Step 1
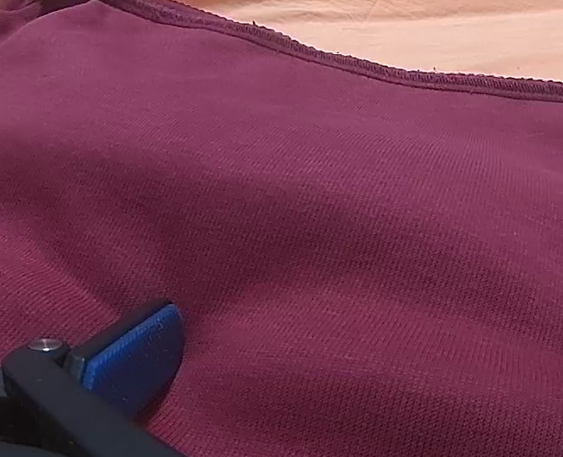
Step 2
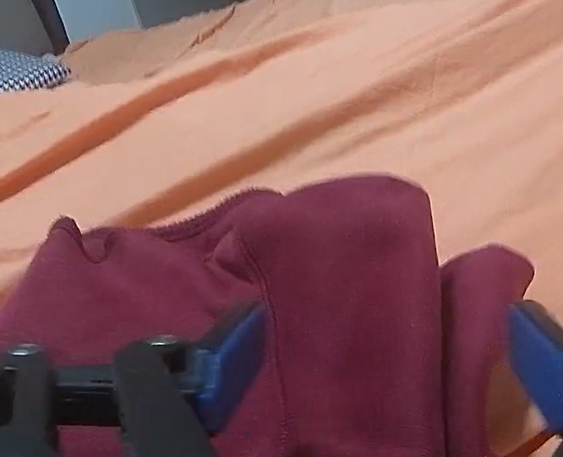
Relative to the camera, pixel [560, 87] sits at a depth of forty-six centimetres.
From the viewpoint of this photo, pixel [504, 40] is fifty-two centimetres away.
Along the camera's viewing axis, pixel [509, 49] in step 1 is forty-one centimetres out.
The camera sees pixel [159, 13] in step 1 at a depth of thirty-one centimetres.
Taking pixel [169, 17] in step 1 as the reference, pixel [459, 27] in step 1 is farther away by seventeen centimetres.
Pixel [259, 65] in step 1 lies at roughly twenty-seven centimetres from the camera.
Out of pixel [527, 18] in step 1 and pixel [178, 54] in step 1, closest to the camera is pixel [178, 54] in step 1.
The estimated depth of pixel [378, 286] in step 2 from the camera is twenty-two centimetres.
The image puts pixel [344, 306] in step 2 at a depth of twenty-two centimetres.
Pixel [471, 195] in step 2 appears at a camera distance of thirty-seven centimetres.
